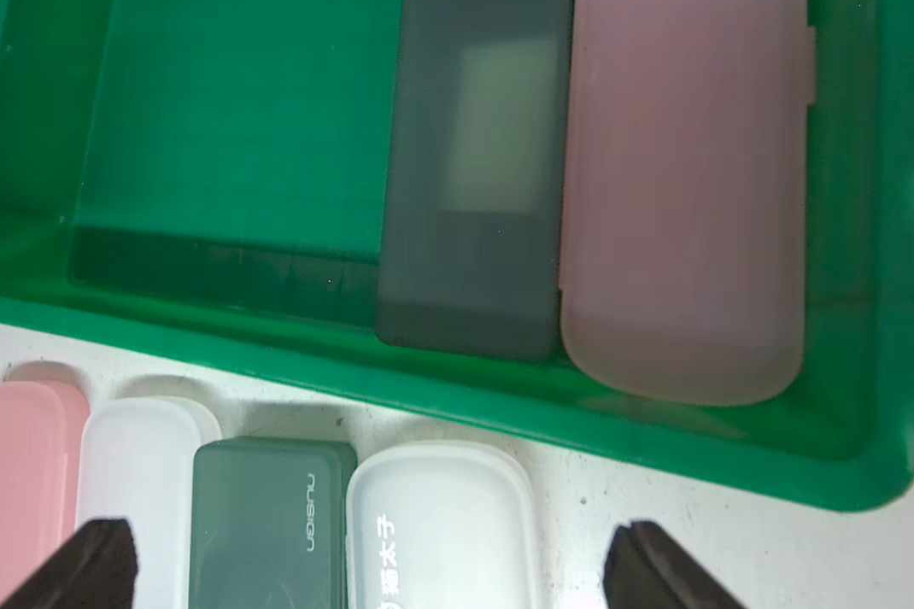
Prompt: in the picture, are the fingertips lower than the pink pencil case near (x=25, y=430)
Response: Yes.

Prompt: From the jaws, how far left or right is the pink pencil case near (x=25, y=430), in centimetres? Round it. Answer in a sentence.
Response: The sideways correction needed to align the end effector with the pink pencil case near (x=25, y=430) is 20 cm to the left.

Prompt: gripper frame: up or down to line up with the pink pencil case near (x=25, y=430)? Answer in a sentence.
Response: In gripper coordinates, the vertical direction toward the pink pencil case near (x=25, y=430) is down.

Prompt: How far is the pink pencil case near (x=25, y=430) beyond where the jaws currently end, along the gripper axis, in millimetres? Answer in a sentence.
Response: The remaining forward travel before the fingers are even with the pink pencil case near (x=25, y=430) is 164 mm.

